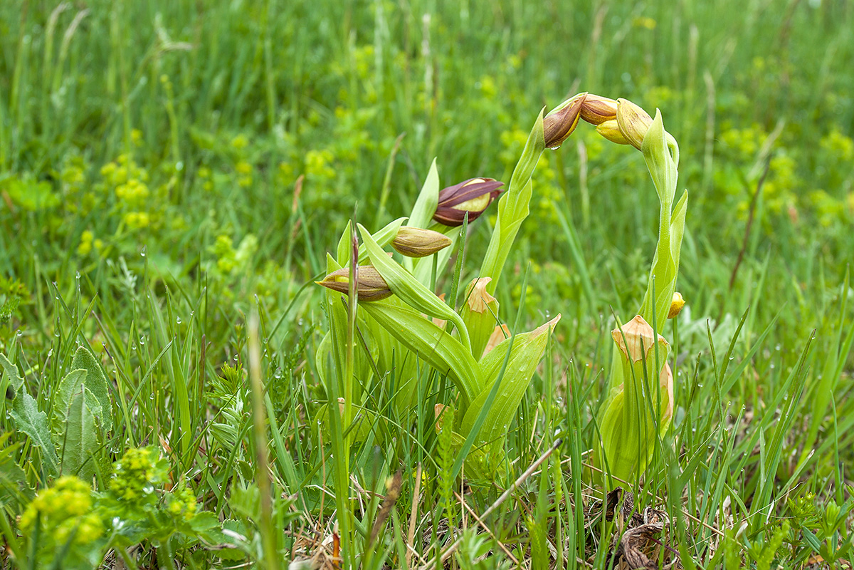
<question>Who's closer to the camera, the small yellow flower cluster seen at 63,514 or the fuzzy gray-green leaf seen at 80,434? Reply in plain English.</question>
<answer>The small yellow flower cluster, I think.</answer>
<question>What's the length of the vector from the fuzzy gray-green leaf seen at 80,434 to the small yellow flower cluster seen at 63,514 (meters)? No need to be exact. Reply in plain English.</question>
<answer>Estimated: 0.10 m.</answer>
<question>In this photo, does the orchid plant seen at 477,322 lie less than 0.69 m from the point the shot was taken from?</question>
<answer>yep</answer>
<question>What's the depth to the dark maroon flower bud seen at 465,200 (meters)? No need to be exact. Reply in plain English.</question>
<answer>Estimated at 0.50 m.</answer>
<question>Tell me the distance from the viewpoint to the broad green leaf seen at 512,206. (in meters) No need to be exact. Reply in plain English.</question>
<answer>I'd estimate 0.48 m.</answer>
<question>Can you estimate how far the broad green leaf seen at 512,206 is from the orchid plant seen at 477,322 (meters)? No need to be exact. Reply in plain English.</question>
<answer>About 0.06 m, straight-line.</answer>
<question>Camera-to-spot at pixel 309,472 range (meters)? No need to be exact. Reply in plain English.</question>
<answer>0.49 m, roughly.</answer>
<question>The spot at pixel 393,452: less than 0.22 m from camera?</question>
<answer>nope</answer>
